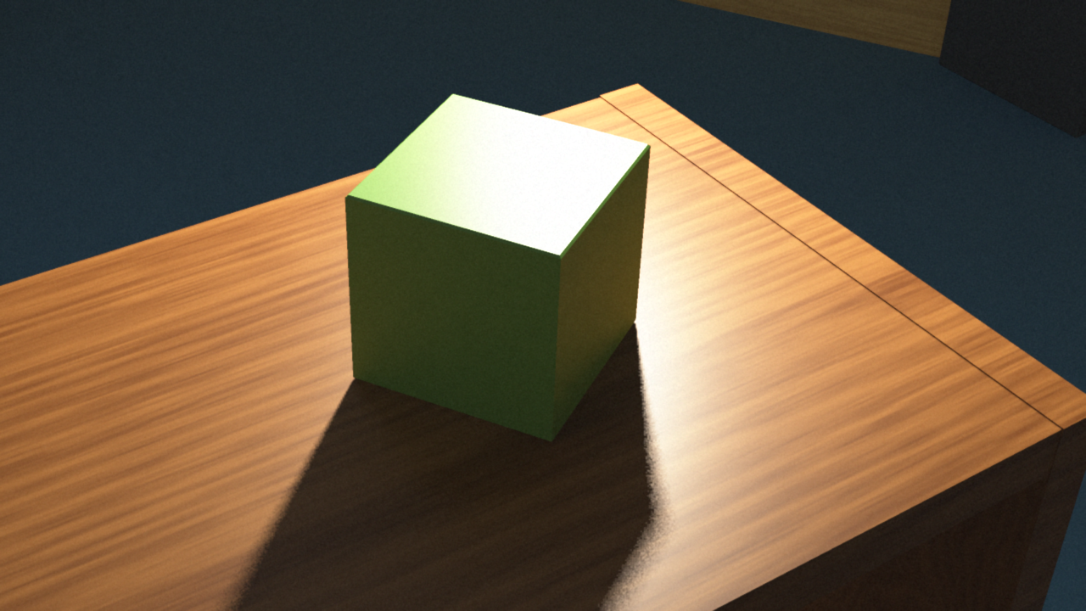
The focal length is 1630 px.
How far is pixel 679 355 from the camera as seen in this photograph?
1.435 ft

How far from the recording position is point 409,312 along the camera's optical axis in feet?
1.322

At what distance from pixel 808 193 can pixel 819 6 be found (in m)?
0.579

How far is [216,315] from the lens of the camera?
0.445 meters

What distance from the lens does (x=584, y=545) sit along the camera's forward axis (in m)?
0.379

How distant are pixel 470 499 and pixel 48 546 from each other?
0.320 ft

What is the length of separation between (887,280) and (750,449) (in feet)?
0.288

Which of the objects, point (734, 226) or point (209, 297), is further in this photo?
point (734, 226)

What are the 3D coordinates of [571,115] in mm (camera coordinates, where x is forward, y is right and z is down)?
(538, 9, -63)

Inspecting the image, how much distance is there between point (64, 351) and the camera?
0.430 meters

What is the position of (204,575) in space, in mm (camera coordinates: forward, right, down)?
(367, -76, 61)

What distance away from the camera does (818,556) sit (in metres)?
0.378

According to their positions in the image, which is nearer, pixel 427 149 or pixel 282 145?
pixel 427 149

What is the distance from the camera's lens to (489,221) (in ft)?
1.259

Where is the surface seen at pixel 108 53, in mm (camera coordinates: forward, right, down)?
(2879, -769, -446)

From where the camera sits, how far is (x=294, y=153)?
8.625 feet

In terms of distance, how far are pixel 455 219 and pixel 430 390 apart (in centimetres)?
5.3

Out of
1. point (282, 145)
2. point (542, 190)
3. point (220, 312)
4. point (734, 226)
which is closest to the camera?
point (542, 190)

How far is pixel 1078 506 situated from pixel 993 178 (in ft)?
2.526

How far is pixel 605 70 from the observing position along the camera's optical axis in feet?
9.483

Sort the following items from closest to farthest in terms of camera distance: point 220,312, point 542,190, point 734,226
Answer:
point 542,190 → point 220,312 → point 734,226

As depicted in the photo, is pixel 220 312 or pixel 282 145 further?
pixel 282 145

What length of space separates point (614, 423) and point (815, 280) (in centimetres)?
8.9
